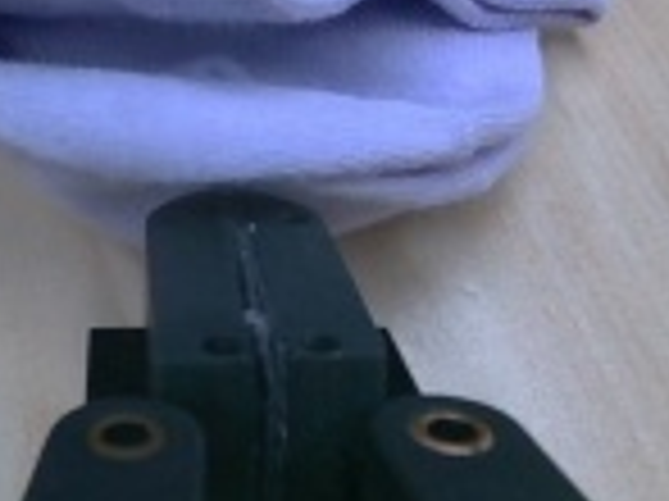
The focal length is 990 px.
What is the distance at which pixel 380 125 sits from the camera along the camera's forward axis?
0.093 m

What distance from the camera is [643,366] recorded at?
0.118 meters

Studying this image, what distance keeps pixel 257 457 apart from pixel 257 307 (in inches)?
0.45

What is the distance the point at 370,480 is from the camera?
62mm

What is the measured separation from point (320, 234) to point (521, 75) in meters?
0.045

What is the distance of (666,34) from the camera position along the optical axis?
142 millimetres

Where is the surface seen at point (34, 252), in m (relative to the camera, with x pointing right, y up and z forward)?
(-0.036, 0.000, 0.115)

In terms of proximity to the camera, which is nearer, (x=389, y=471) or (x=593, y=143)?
(x=389, y=471)

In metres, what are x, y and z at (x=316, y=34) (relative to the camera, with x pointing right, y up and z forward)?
(-0.002, 0.024, 0.110)

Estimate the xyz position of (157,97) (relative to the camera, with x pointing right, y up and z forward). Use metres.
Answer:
(-0.016, 0.014, 0.088)

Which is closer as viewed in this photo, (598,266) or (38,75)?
(38,75)

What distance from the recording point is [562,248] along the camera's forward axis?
124 millimetres

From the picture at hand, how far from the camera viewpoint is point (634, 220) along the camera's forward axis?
12.7 cm

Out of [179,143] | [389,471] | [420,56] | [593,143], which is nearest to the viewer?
[389,471]

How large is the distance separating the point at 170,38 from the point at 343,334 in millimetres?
46

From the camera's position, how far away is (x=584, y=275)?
123mm

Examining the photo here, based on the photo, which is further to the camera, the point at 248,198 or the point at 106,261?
the point at 106,261

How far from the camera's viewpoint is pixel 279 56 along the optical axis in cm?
10.7

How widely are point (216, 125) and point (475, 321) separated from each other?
44 mm

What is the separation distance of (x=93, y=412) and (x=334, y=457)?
0.016 metres

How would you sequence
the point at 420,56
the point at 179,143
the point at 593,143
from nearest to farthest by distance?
the point at 179,143
the point at 420,56
the point at 593,143

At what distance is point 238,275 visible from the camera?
7.6cm
